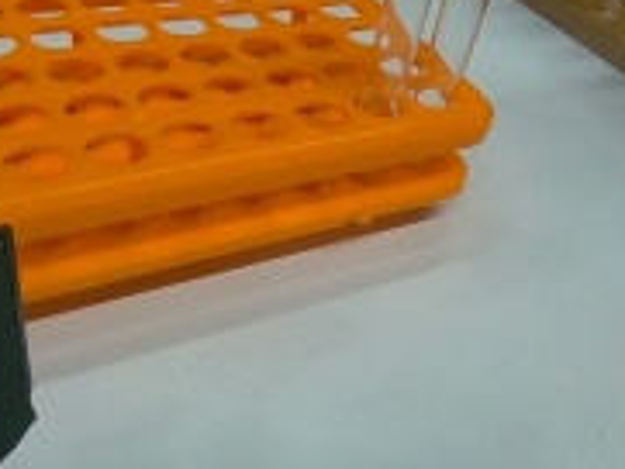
The spot at pixel (561, 260) has a depth from the camera of 28.3 cm.
Relative to the camera, the spot at pixel (1, 250) sits at a depth of 8.1 cm.
Going straight from the spot at pixel (1, 250) to the spot at pixel (505, 384) covers 18.5 cm.
